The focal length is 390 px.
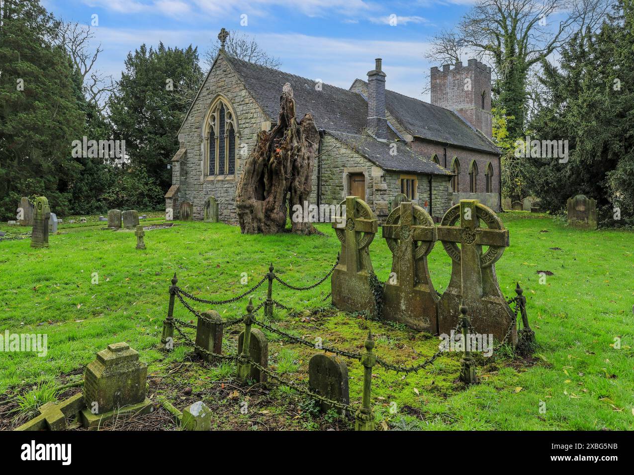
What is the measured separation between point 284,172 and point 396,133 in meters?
12.5

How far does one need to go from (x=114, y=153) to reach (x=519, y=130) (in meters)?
32.1

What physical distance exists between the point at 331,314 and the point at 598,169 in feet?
59.7

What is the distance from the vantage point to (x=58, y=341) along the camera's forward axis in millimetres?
5682

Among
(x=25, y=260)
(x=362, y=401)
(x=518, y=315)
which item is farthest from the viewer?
(x=25, y=260)

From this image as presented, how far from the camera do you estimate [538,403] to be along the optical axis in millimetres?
3903

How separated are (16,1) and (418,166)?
2369 cm

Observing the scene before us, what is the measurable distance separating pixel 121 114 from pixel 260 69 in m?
14.4

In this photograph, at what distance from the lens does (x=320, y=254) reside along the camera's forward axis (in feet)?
38.4

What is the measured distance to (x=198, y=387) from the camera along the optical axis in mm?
4410

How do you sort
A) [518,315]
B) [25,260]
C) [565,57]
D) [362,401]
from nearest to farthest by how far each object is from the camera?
[362,401] < [518,315] < [25,260] < [565,57]

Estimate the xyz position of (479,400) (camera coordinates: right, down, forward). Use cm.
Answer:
(167, 168, 403)

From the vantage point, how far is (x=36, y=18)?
880 inches

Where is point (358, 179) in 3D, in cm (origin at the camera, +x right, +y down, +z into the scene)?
(200, -280, 1885)

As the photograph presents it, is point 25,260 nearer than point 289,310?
No

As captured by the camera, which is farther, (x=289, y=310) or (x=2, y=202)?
(x=2, y=202)

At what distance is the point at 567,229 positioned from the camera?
17.9 metres

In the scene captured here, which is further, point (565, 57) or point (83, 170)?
point (83, 170)

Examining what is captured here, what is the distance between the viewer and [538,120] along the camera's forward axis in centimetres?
2081

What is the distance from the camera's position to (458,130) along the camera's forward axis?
3134 cm

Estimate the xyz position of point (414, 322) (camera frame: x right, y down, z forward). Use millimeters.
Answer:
(1543, 1342, 6222)

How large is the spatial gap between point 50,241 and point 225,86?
11.1 meters

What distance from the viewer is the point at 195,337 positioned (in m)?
5.84
